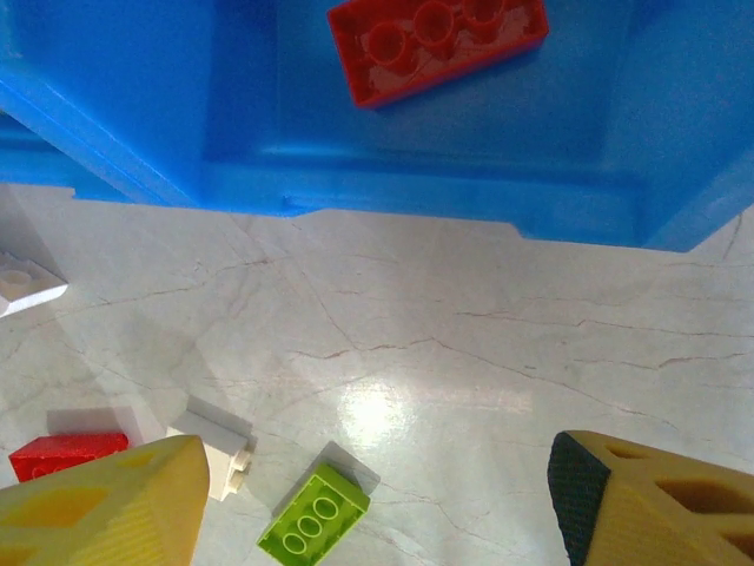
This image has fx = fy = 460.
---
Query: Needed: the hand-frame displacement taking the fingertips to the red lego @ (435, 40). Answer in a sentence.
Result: For the jaws to reach the red lego @ (435, 40), they need to travel 2 cm to the right, 8 cm up and 10 cm forward.
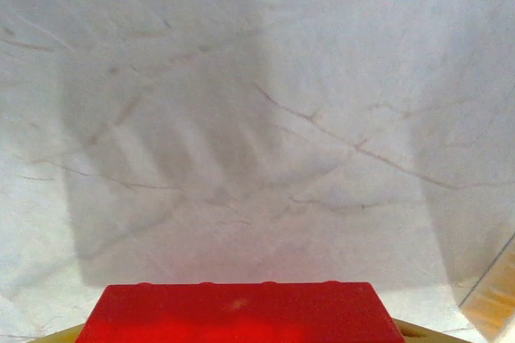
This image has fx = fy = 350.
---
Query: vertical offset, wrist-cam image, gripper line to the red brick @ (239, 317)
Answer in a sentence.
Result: The TCP, moving up or down in the tool frame to center on the red brick @ (239, 317), needs to go 2 cm up.
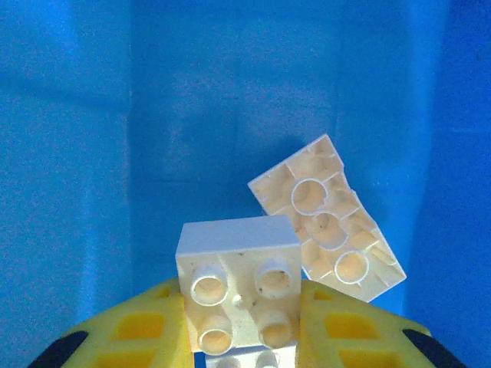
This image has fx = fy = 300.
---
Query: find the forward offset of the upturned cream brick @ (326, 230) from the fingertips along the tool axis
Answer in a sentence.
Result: Looking down the gripper's axis, the fingertips are behind the upturned cream brick @ (326, 230) by 2 cm.
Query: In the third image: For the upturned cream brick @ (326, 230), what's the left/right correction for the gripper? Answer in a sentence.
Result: Measured left/right from the fingertips, the upturned cream brick @ (326, 230) sits 3 cm to the right.
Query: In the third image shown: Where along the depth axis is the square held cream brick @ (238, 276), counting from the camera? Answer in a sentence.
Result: In camera coordinates, the square held cream brick @ (238, 276) has a depth of 7 cm.
